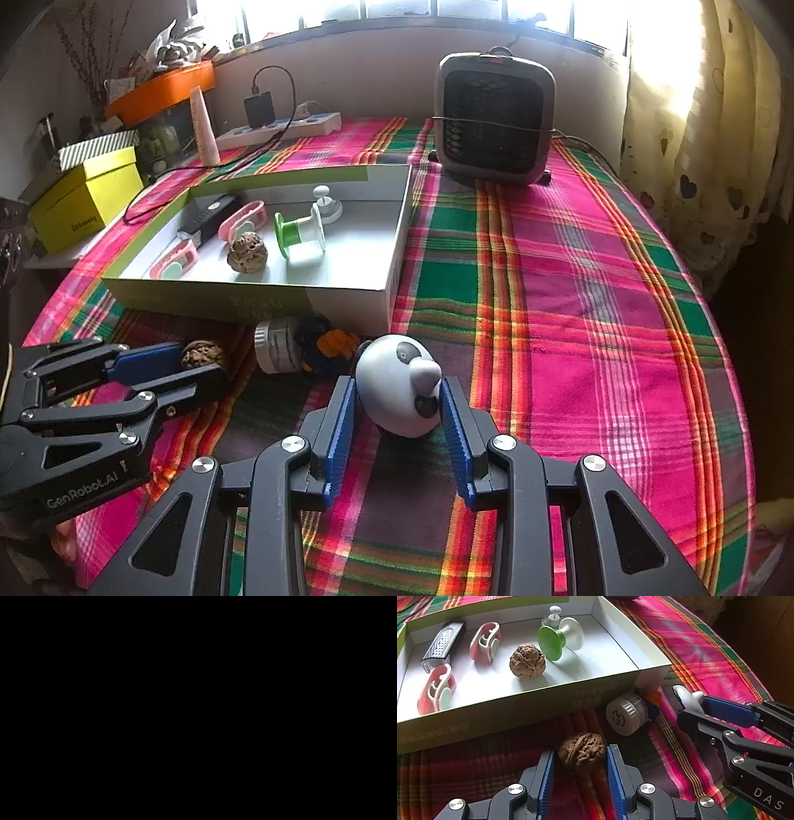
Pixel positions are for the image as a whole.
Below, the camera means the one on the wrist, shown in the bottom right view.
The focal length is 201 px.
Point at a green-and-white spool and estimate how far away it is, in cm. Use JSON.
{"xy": [559, 640], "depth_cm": 16.3}
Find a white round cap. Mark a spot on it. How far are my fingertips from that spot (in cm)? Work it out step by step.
Where the fingertips would meet: pixel (580, 752), depth ≈ 13.1 cm
White round cap: pixel (625, 713), depth ≈ 12.9 cm
Forward = object depth - fingertip depth = 12.9 - 13.1 = -0.2 cm
Right of the fingertips ≈ 2.9 cm
Down from the fingertips ≈ -2.6 cm
Distance = sqrt(forward^2 + right^2 + down^2) = sqrt((-0.2)^2 + 2.9^2 + (-2.6)^2) = 3.9 cm
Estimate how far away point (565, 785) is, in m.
0.12
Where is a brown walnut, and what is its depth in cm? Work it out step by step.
Position in the image: (582, 752)
Edges: (561, 763), (605, 742)
Size in the image = sqrt((605 - 561)^2 + (763 - 742)^2) = 49 px
Real size ≈ 2.9 cm
Distance = focal length * real size / size in the image = 201 * 2.9 / 49 = 11.9 cm
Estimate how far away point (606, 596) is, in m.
0.30
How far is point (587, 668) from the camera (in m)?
0.18
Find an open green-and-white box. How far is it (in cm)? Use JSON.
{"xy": [503, 716], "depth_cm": 11.7}
